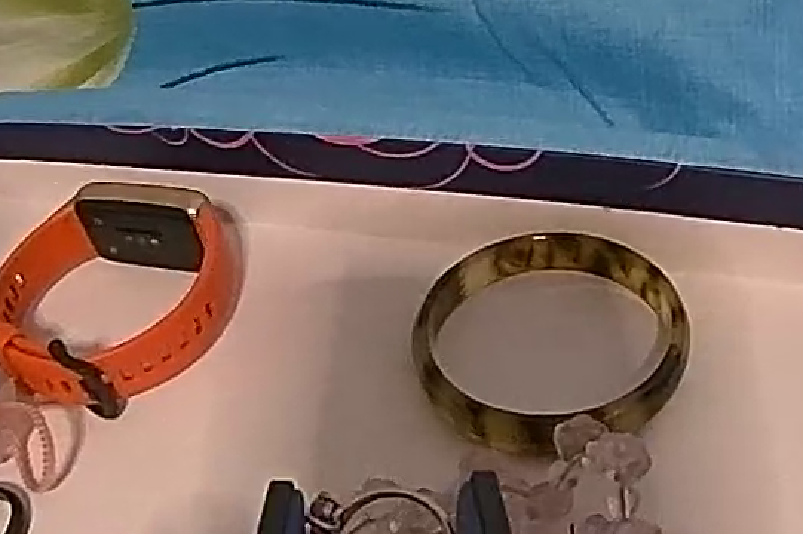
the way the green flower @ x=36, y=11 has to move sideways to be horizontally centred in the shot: right.
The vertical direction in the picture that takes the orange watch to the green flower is up.
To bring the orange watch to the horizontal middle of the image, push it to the right.
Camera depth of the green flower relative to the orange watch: farther.
